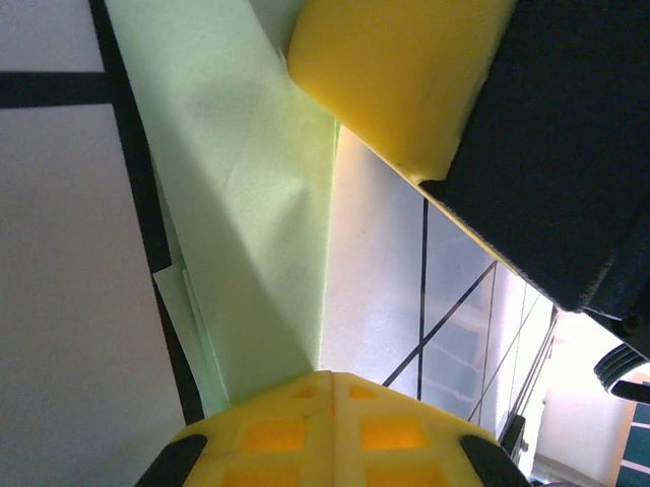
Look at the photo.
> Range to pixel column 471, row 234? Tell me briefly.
Approximately 6.8 centimetres.
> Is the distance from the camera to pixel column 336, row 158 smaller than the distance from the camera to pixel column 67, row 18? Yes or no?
No.
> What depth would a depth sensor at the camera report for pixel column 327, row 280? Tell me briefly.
10.3 centimetres, roughly.
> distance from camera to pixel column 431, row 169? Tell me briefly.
6.0 centimetres.
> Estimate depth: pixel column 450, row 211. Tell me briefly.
Pixel column 450, row 211 sits about 6.3 centimetres away.
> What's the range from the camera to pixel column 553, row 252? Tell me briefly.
It's 6.4 centimetres away.
